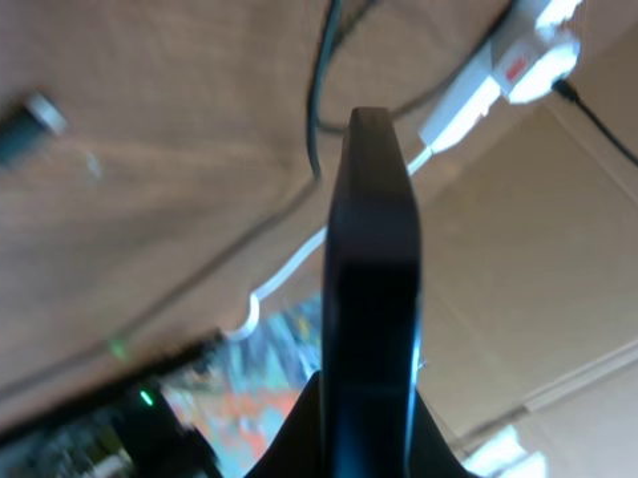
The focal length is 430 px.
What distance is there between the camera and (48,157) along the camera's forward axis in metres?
0.17

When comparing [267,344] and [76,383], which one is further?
[267,344]

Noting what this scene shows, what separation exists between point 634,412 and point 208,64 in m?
0.90

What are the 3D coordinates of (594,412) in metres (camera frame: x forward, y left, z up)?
(0.763, -0.510, -0.321)

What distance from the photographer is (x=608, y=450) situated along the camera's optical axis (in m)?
0.76

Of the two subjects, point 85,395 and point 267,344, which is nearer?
point 85,395

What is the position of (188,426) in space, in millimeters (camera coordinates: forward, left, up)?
(502, 150, -216)

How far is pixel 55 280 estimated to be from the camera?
0.25m

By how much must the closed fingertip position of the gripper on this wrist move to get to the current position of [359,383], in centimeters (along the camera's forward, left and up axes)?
(-4.0, -0.1, 1.6)

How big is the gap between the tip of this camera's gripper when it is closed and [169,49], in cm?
13.8

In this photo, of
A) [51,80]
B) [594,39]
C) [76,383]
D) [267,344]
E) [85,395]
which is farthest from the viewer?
[267,344]

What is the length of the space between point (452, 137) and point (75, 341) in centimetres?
37.6

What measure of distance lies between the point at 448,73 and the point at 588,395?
711 mm

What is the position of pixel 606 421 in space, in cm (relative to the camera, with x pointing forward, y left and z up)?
(75.5, -52.8, -33.5)

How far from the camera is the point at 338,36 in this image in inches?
8.56

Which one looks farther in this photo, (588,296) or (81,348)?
(588,296)

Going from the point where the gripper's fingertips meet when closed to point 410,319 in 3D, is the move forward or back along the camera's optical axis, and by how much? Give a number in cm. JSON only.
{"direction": "back", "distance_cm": 4.3}

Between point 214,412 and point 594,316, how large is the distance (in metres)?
0.97

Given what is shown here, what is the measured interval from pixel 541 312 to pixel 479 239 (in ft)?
0.58

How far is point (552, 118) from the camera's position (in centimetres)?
73.1

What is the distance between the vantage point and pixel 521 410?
0.83 metres

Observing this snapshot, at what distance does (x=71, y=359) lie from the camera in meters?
0.37

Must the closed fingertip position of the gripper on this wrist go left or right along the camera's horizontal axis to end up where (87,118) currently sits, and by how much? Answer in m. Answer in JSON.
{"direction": "left", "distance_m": 0.092}

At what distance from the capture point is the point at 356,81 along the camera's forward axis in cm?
26.9

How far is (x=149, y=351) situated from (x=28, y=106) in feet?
1.29

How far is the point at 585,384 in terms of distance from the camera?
0.76m

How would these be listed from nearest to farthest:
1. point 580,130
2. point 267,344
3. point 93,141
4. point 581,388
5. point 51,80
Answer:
point 51,80
point 93,141
point 580,130
point 581,388
point 267,344
